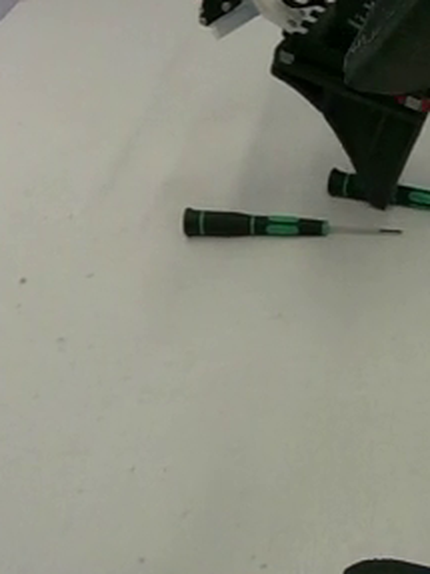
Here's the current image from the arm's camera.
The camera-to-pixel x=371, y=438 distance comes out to 39.2 centimetres.
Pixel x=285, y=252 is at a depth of 50.9 centimetres.
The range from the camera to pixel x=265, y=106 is 65.0 centimetres.
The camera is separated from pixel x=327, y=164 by 57.4 centimetres.
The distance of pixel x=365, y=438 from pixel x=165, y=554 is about 11.4 centimetres.
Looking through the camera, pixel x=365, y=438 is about 39.3 centimetres away.
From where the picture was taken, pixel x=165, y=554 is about 36.6 centimetres away.
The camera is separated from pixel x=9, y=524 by 39.4 centimetres.
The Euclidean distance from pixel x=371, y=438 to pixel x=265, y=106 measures 34.5 centimetres.
